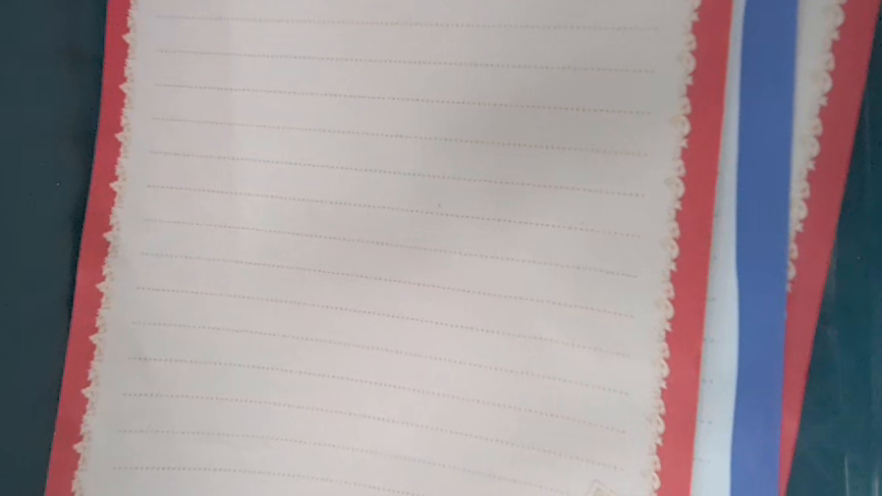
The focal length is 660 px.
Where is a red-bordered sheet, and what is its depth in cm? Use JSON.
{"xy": [386, 337], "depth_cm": 17.9}
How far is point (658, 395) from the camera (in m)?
0.159
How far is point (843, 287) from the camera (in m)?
0.149
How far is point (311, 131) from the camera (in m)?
0.181
